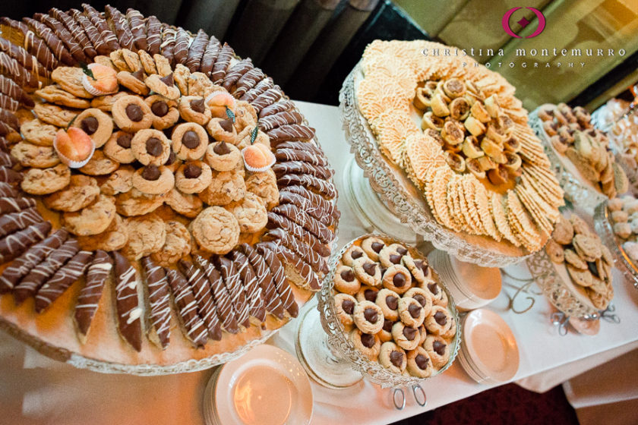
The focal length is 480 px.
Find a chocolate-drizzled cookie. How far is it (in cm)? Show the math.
Position in the image: (127, 302)
Opposite edges: (118, 251), (136, 351)
Size in pixels = sqrt((136 - 118)^2 + (351 - 251)^2) = 102 px
Physical size: about 10.7 cm
Depth = focal length * physical size / size in pixels = 480 * 10.7 / 102 = 50.4 cm
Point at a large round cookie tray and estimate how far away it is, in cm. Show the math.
Position in the image: (409, 193)
Opposite edges: (339, 93), (485, 266)
Size in pixels = sqrt((485 - 339)^2 + (266 - 93)^2) = 226 px
Physical size: about 37.2 cm
Depth = focal length * physical size / size in pixels = 480 * 37.2 / 226 = 79.0 cm
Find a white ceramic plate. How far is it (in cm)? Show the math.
Position in the image: (491, 345)
Opposite edges: (474, 310), (508, 380)
Size in pixels = sqrt((508 - 474)^2 + (380 - 310)^2) = 78 px
Physical size: about 14.5 cm
Depth = focal length * physical size / size in pixels = 480 * 14.5 / 78 = 89.2 cm
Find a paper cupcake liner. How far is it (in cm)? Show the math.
Position in the image: (71, 161)
Opposite edges: (55, 152), (90, 159)
Size in pixels = sqrt((90 - 55)^2 + (159 - 152)^2) = 36 px
Physical size: about 3.9 cm
Depth = focal length * physical size / size in pixels = 480 * 3.9 / 36 = 52.0 cm
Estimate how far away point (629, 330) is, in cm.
114.1
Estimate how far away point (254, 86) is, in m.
0.748
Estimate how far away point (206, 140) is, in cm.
60.9
